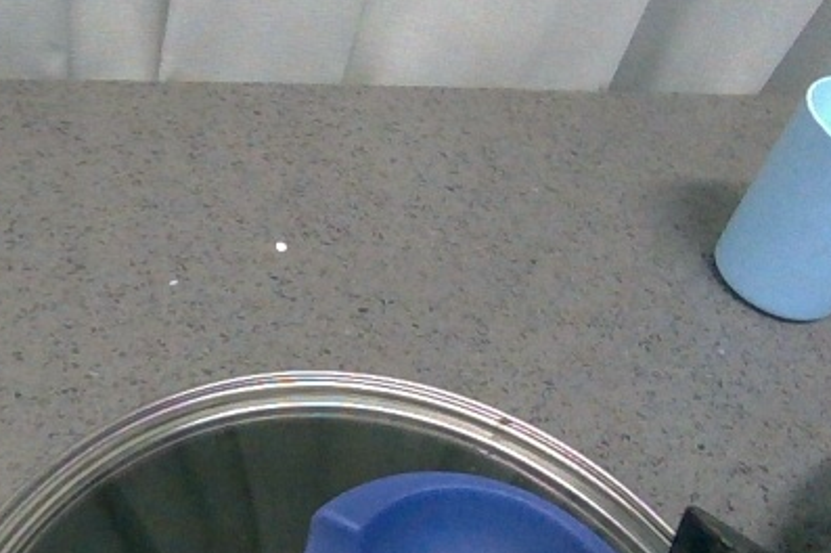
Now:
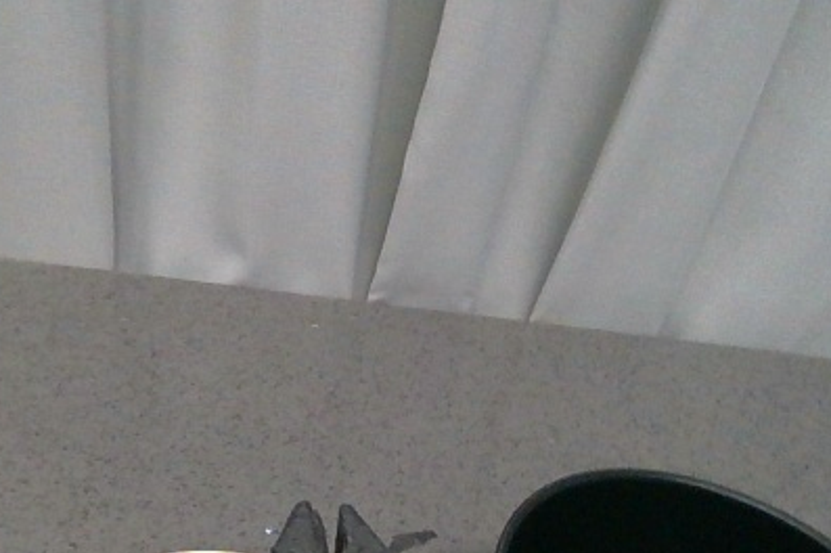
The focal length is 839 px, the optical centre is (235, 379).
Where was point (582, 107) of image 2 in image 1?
out of view
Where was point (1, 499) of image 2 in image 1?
out of view
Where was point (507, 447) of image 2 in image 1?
[101, 305]
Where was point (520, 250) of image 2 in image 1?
out of view
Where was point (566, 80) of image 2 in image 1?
out of view
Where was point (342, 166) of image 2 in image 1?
out of view
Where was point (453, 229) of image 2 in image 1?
out of view
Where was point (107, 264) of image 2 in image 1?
out of view
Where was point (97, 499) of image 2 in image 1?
out of view
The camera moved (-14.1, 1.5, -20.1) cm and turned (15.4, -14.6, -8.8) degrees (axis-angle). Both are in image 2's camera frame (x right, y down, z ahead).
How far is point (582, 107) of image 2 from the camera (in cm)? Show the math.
In image 1: out of view, so can't triangulate
Depth by eye ≈ 55.3 cm
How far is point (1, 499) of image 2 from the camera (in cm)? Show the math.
In image 1: out of view, so can't triangulate
Depth by eye ≈ 45.2 cm
